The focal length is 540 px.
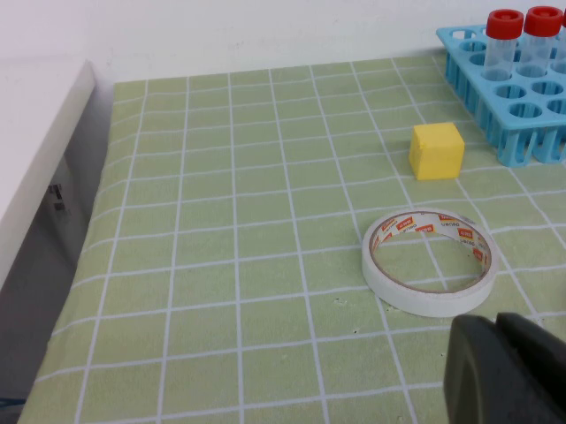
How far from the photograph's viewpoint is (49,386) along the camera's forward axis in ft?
1.17

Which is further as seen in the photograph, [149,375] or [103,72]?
[103,72]

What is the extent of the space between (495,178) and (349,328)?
22.0cm

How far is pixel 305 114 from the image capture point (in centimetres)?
61.4

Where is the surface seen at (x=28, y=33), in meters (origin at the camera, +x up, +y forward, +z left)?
(0.227, 0.663, 0.313)

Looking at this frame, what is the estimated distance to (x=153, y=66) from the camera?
70.0cm

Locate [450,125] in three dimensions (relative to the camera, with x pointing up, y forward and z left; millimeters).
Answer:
(85, 496, -152)

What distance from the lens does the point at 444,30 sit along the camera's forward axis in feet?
2.10

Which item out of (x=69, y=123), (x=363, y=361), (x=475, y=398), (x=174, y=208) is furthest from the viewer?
(x=69, y=123)

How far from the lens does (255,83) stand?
0.68 metres

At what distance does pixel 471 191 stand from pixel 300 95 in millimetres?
256

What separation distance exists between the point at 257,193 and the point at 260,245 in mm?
74

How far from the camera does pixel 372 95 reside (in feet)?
2.09

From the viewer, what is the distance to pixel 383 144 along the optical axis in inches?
21.77

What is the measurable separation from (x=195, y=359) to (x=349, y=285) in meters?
0.12

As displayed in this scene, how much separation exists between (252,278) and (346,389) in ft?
0.39

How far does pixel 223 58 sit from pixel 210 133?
0.15 meters

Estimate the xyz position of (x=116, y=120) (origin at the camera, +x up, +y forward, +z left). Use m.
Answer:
(0.115, 0.634, 0.197)

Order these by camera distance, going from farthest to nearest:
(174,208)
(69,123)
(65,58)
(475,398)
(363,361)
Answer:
1. (65,58)
2. (69,123)
3. (174,208)
4. (363,361)
5. (475,398)

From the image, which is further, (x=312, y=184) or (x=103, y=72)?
(x=103, y=72)

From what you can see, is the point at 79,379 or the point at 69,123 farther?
the point at 69,123

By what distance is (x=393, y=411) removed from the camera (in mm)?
324

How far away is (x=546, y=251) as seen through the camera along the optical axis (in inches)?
16.44
